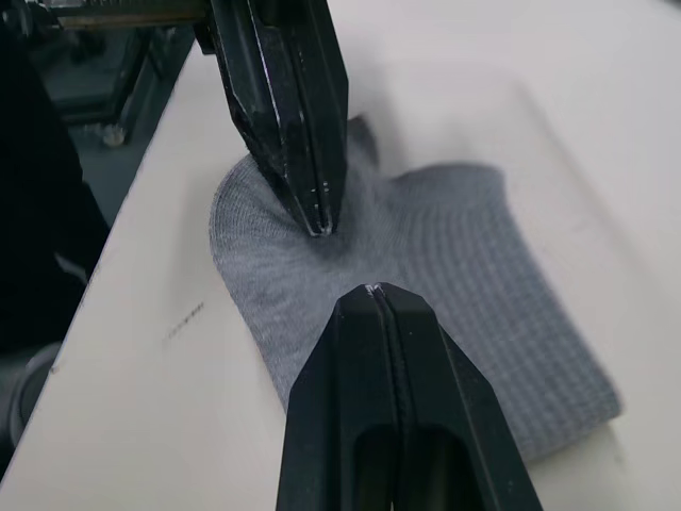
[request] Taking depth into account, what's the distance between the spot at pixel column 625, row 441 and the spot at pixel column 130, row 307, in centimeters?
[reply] 15.6 cm
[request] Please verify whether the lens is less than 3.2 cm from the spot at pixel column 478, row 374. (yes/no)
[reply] No
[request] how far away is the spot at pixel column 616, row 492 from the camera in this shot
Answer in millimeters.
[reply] 100 mm
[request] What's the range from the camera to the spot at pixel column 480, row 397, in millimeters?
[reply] 64 mm
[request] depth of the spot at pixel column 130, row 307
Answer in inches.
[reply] 5.8 in
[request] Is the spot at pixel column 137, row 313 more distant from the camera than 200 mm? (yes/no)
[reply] No
